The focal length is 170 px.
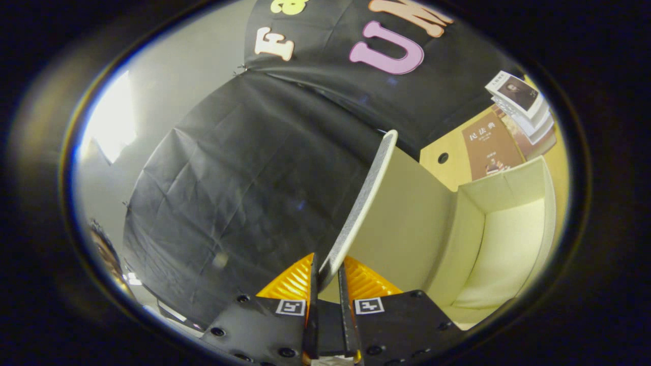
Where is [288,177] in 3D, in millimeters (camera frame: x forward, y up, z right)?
(736, 64, -186)

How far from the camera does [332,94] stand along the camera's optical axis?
83.9 cm

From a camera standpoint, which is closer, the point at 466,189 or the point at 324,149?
the point at 466,189

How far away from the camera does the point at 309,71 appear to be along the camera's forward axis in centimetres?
76.8

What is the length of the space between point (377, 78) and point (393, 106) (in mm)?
201

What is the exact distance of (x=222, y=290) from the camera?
51.6cm

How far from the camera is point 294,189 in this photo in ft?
2.382

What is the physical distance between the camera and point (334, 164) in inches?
31.03

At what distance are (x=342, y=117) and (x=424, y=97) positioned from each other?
1.551 feet

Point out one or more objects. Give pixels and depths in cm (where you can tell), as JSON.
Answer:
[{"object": "counter", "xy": [450, 173], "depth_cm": 48.8}, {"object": "lid", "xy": [363, 203]}, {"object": "storage box", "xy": [508, 244]}]

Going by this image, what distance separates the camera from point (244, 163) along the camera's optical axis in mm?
716

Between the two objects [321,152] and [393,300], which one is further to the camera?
[321,152]

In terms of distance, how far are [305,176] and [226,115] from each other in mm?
680

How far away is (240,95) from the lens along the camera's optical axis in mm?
825

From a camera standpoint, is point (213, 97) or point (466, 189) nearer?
point (466, 189)

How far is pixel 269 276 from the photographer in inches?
23.32

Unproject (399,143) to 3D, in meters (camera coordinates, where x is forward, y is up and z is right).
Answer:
(0.873, 0.305, 0.406)

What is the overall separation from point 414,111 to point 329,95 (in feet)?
1.639
